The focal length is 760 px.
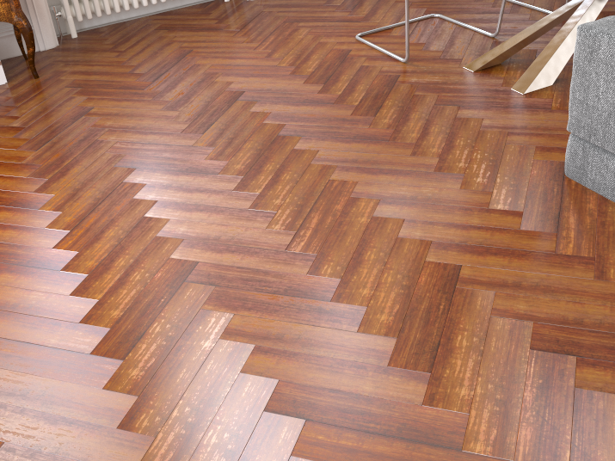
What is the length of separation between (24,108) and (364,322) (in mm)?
2932

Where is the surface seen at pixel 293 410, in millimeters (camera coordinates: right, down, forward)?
(-41, 527, 2251)

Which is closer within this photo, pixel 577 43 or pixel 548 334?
pixel 548 334

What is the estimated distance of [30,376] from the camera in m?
2.48

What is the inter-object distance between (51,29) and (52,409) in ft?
12.7

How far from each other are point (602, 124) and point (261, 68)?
2.33m

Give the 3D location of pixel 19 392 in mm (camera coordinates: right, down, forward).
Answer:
(-923, 519, 2424)

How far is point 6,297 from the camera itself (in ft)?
9.43

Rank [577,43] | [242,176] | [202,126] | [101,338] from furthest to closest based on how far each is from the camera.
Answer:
1. [202,126]
2. [242,176]
3. [577,43]
4. [101,338]

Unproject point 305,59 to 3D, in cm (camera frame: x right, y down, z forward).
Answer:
(-1, -107, 475)

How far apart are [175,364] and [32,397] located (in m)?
0.46

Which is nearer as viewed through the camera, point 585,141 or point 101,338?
point 101,338

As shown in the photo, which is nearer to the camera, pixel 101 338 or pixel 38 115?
pixel 101 338

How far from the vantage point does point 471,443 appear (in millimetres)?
2093

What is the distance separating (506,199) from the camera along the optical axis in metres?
3.13

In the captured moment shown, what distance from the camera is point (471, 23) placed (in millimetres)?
4998

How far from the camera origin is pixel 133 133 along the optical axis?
4052mm

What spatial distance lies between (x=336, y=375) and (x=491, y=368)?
464mm

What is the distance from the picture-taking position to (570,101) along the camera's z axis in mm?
3069

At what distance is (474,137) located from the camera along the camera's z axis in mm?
3619

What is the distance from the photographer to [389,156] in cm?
354

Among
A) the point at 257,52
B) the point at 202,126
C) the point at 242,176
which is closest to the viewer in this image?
the point at 242,176

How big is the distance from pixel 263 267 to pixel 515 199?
1.07 meters
